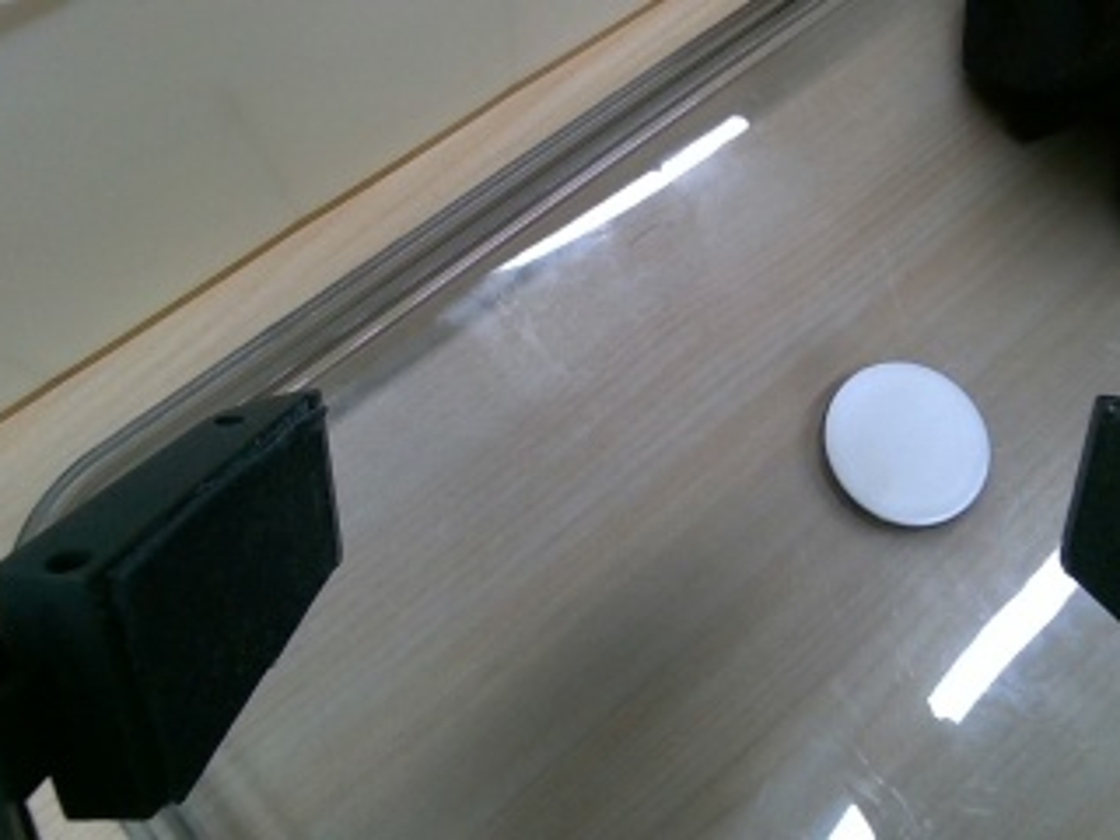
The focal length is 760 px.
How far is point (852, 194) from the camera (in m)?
0.182
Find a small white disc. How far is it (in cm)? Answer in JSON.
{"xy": [911, 442], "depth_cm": 15.8}
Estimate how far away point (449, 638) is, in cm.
14.6
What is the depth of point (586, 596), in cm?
15.0
